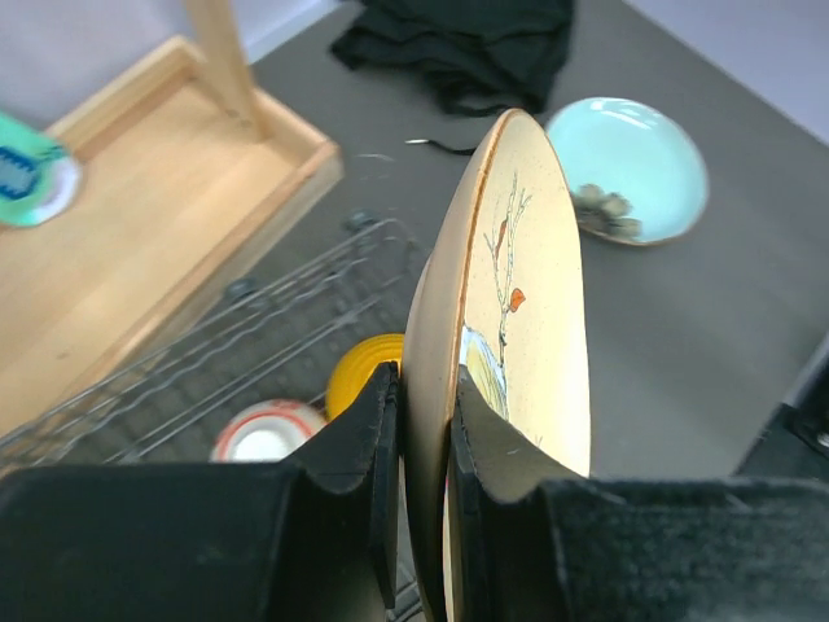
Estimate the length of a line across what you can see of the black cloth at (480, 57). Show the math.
Physical size: about 28.1 cm
Edges: (337, 57), (566, 57)
Size in the image = 566 - 337 = 229 px
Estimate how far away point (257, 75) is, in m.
0.609
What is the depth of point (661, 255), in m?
0.566
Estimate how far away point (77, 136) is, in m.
0.520
